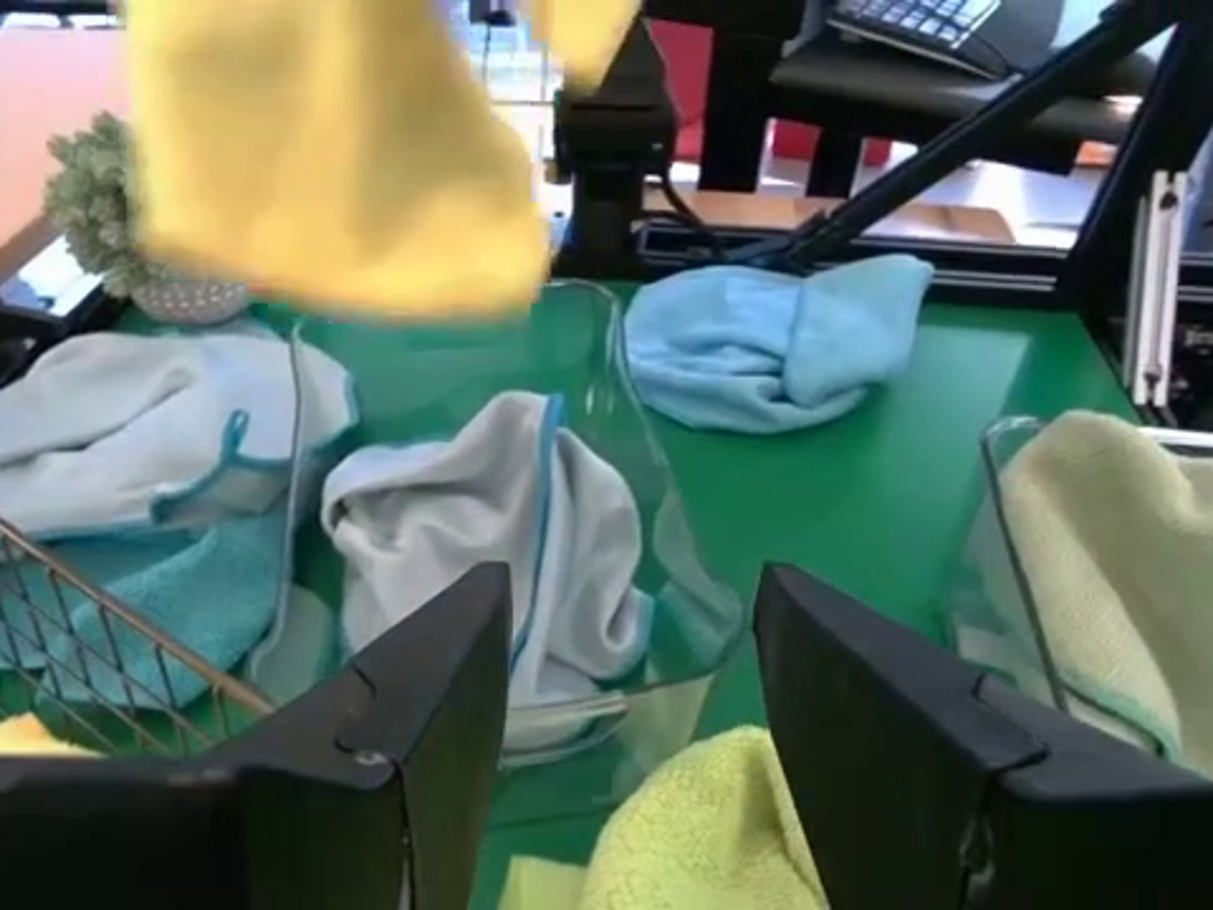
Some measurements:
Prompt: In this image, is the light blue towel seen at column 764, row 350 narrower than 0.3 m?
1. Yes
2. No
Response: 1.

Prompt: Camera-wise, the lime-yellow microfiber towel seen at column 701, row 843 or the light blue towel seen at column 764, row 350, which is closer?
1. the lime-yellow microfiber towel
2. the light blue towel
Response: 1.

